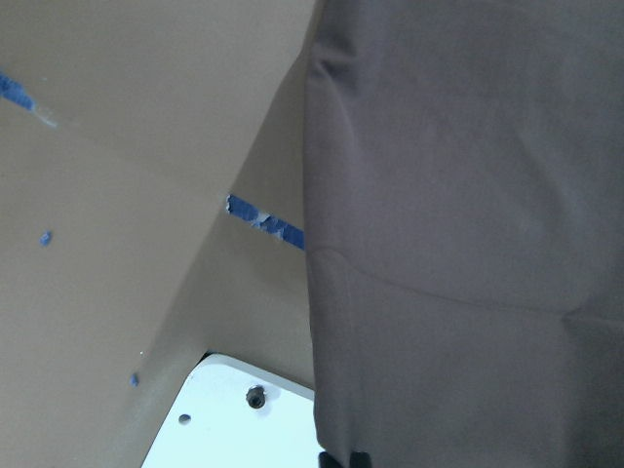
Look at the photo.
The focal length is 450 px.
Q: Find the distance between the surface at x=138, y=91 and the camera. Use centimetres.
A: 23.9 cm.
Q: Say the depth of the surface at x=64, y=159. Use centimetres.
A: 24.0 cm.
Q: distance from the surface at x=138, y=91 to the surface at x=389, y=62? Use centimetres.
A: 13.6 cm.
